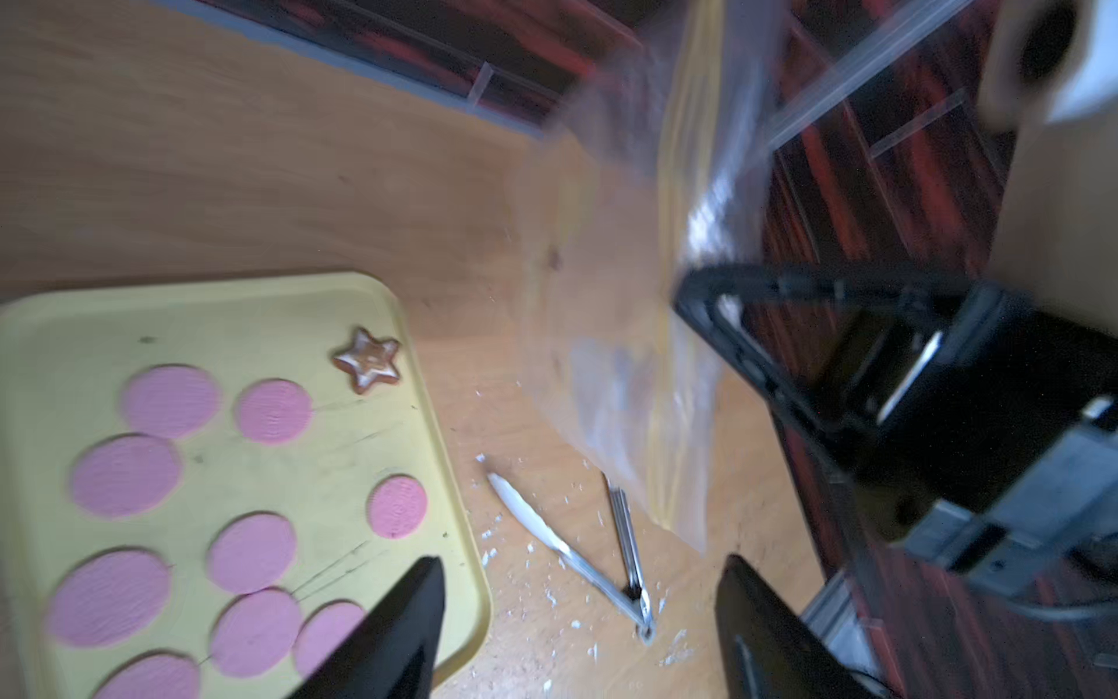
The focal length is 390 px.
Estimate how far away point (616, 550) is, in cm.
42.2
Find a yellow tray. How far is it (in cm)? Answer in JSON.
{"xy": [254, 328], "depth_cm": 28.7}
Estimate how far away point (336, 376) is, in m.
0.311
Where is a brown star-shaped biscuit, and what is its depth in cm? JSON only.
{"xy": [367, 357], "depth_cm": 32.2}
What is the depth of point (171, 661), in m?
0.218
